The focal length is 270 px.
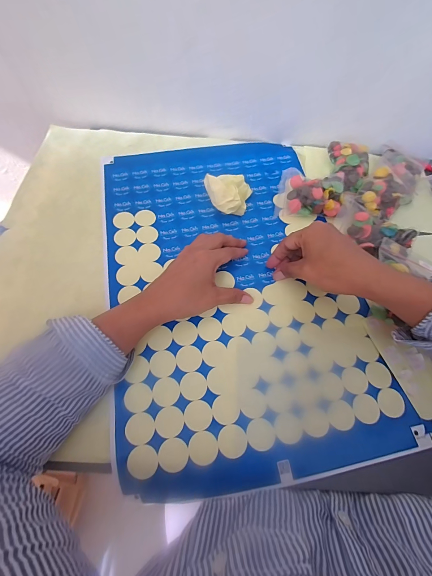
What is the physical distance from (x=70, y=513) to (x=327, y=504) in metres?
0.845

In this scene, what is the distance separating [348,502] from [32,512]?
26.9 cm

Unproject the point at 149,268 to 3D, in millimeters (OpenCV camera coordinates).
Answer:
(-88, -26, 361)

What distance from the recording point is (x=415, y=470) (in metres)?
0.277

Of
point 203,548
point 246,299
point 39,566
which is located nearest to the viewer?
point 39,566

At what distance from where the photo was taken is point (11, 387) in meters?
0.230

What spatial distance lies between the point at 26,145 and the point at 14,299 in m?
0.363

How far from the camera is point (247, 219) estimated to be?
15.88 inches

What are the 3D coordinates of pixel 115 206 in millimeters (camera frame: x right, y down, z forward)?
(-148, -120, 401)

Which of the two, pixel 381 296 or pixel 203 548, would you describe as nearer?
pixel 203 548

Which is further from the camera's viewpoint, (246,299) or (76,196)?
(76,196)

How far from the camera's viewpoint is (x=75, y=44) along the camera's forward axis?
38.2 cm

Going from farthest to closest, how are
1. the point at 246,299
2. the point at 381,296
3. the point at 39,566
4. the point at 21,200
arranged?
1. the point at 21,200
2. the point at 246,299
3. the point at 381,296
4. the point at 39,566

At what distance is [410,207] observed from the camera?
0.435 meters

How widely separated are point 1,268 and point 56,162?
19.5 centimetres

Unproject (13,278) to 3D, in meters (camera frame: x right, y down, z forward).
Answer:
(-0.252, -0.012, 0.339)

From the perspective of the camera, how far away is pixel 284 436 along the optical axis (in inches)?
11.07

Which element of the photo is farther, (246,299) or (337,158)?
(337,158)

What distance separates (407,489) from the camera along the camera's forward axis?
0.269m

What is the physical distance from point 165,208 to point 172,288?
170 mm

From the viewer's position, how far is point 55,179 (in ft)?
1.352

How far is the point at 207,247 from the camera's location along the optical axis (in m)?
0.330

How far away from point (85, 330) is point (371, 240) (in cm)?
37.1
